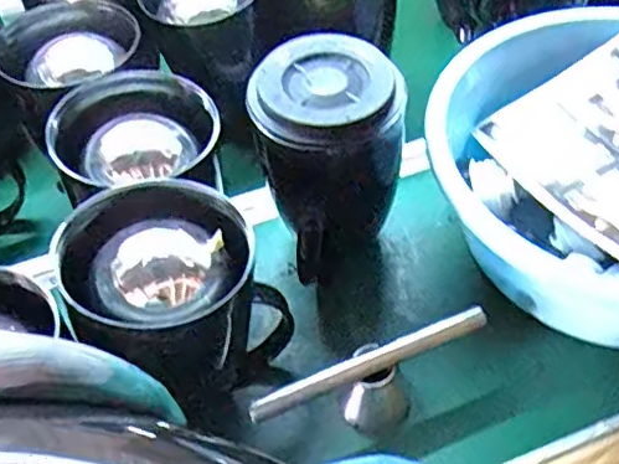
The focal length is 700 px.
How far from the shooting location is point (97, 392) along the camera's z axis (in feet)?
0.81

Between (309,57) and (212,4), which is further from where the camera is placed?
(212,4)

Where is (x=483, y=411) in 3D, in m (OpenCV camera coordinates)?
(0.146, 0.151, 0.581)

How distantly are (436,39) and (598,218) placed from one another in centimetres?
50.0

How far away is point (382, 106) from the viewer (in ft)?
1.77

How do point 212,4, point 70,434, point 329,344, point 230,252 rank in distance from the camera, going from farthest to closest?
point 212,4 → point 329,344 → point 230,252 → point 70,434

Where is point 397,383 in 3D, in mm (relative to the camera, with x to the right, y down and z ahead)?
(75, 129, 590)

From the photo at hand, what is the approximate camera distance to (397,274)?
0.68 m

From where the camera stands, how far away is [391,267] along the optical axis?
67.8cm

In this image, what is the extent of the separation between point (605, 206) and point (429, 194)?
0.18 metres

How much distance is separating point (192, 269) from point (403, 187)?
29.8 centimetres

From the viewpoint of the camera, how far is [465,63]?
662mm

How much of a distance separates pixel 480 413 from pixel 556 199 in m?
0.20

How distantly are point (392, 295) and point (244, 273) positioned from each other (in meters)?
0.24

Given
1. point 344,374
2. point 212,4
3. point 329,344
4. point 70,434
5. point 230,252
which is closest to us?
point 70,434

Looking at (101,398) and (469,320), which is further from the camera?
(469,320)

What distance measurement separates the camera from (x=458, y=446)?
565 millimetres

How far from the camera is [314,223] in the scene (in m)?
0.59

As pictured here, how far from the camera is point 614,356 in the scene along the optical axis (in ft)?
1.96

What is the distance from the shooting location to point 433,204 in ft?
2.33

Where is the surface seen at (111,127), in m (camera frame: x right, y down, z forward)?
(-0.164, -0.087, 0.584)

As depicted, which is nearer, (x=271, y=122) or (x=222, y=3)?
(x=271, y=122)

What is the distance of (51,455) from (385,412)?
0.38 m
